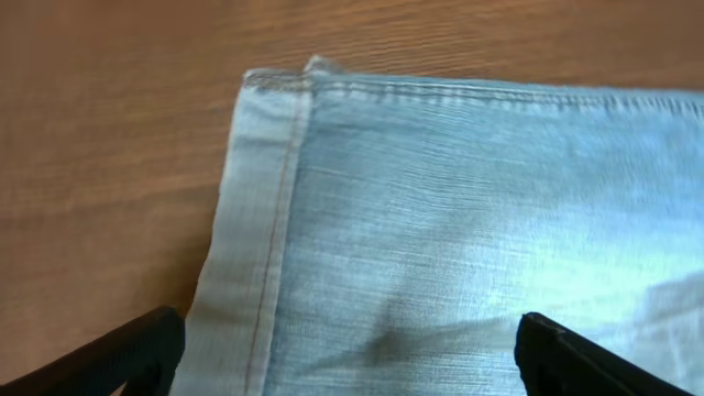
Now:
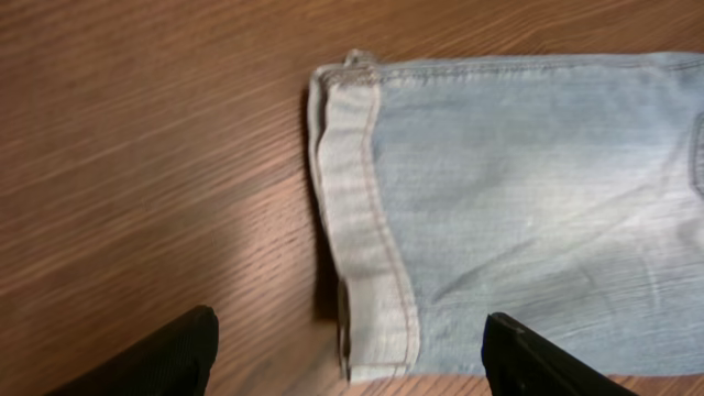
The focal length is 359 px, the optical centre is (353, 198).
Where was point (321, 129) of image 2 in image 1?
moved
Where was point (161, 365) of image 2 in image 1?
on the gripper
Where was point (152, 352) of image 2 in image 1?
on the gripper
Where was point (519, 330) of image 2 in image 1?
on the gripper
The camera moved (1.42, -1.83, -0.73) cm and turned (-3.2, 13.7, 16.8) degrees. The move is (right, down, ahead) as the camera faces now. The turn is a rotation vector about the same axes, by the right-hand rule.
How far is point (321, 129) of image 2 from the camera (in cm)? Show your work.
Match in image 1: it moved, so can't triangulate
Depth ≈ 22.0 cm
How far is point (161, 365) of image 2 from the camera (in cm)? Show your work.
Match in image 1: it moves with the camera, so can't triangulate
Depth ≈ 6.9 cm
